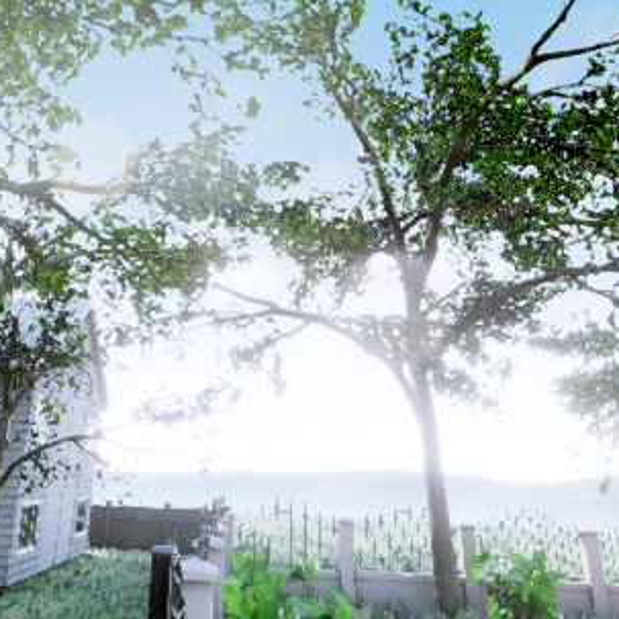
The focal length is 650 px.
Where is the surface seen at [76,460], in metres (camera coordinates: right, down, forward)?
(-8.99, 5.58, 24.73)

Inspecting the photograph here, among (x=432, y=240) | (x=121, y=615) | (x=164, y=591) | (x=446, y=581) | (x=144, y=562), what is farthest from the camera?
(x=144, y=562)

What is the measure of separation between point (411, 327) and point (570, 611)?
30.8 ft

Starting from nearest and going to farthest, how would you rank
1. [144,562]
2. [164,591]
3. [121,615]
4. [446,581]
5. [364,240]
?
[164,591], [121,615], [446,581], [364,240], [144,562]

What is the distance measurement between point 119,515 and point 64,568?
770cm

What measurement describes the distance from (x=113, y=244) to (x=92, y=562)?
57.6 feet

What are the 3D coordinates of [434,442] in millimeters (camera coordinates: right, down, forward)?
(3249, 3486, 19423)

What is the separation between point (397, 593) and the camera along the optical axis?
19.1 metres

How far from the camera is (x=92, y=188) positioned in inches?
406

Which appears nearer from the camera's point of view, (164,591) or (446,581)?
(164,591)

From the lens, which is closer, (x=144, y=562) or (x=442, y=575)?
(x=442, y=575)

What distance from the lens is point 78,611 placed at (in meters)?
16.4

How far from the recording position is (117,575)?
904 inches

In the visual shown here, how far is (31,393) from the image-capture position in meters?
18.8

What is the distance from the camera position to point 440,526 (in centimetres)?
1878

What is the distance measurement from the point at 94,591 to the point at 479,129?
58.6 feet

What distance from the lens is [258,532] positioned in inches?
1797

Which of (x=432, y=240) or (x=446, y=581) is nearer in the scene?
(x=446, y=581)

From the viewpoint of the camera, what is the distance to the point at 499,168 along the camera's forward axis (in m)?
17.2

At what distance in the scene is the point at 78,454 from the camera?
2500 cm

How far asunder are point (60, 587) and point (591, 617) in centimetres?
1429

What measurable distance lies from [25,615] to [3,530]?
11.7 ft

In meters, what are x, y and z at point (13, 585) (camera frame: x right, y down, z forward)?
(-8.38, 7.55, 18.36)
